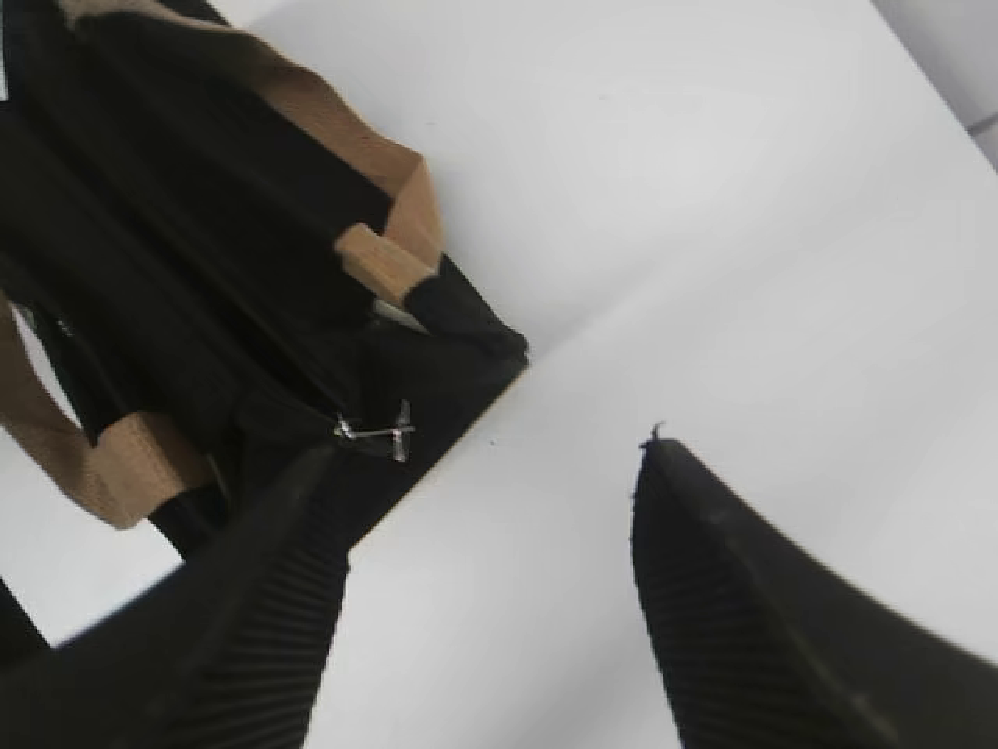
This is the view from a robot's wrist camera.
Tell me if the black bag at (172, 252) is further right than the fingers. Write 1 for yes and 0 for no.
0

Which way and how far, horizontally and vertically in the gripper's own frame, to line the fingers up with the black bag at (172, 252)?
left 0.138 m, then down 0.029 m

